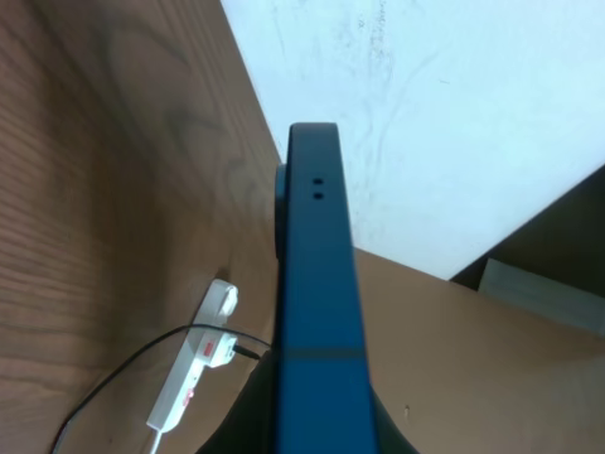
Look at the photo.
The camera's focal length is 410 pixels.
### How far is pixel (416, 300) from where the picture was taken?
93.2cm.

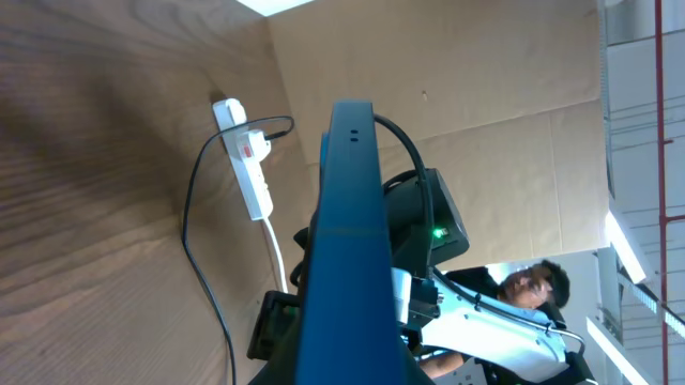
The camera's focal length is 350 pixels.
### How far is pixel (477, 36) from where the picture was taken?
82.9cm.

